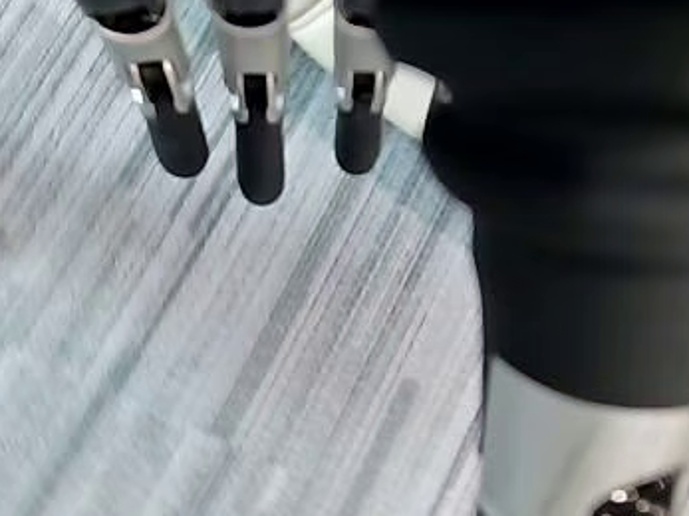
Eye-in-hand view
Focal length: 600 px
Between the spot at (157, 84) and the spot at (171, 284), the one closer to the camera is the spot at (157, 84).
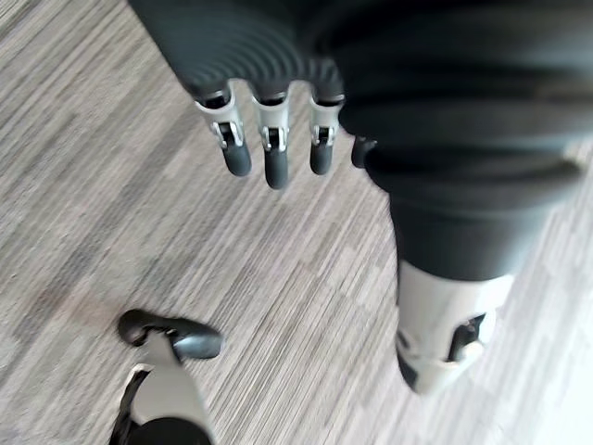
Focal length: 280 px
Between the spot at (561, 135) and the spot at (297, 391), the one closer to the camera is the spot at (561, 135).
